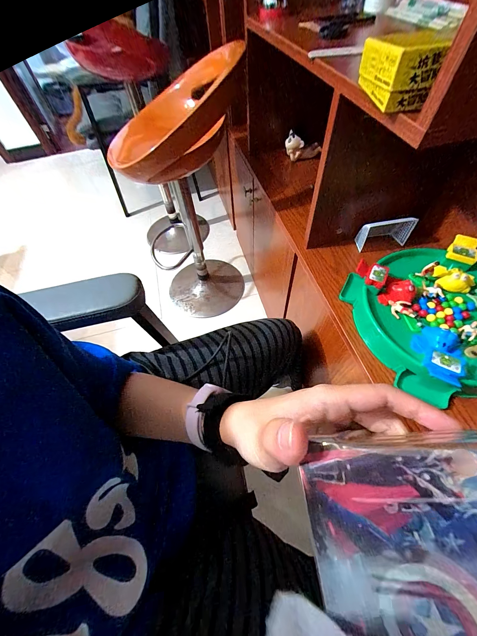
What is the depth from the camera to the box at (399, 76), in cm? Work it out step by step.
Edges: (358, 69), (440, 69)
Real span across the line of sight ≈ 9.1 cm
Span in the image = 440 − 358 = 82 px
Focal length ≈ 250 px
Depth = focal length × real span / span in the image = 250 × 9.1 / 82 = 27.7 cm
